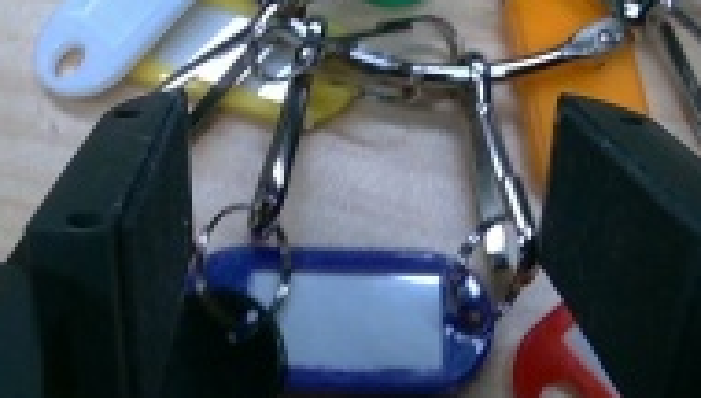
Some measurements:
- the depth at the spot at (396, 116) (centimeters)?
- 13.9 cm
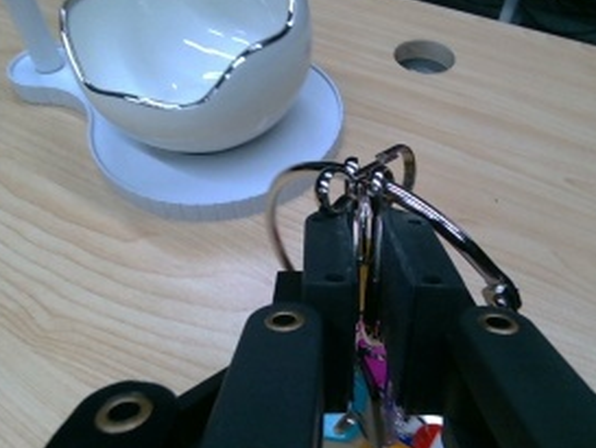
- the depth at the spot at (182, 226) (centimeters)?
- 28.3 cm
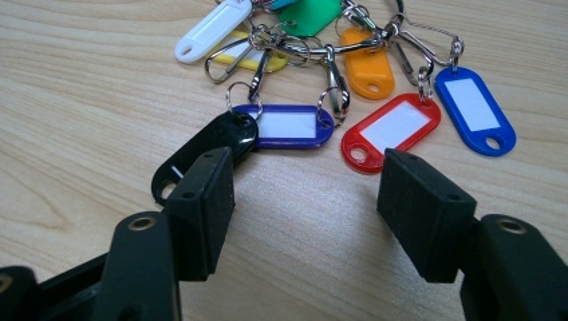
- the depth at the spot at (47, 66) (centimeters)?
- 14.4 cm
